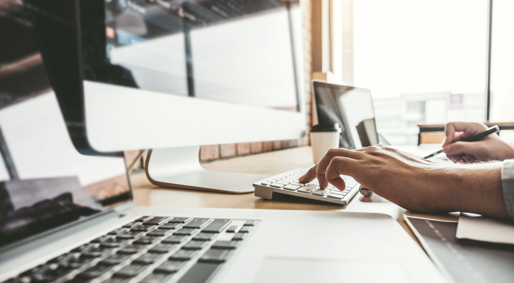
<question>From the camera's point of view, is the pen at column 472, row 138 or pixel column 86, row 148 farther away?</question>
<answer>Looks like the pen at column 472, row 138.</answer>
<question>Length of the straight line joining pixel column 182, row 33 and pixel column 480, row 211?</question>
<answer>I get 35.5 cm.</answer>
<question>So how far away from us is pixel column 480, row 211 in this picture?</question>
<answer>The depth is 28.6 cm.</answer>
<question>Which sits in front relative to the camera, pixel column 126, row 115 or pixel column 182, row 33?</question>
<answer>Pixel column 126, row 115, it seems.</answer>
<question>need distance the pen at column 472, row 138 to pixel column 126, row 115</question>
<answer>Around 63.3 cm.</answer>
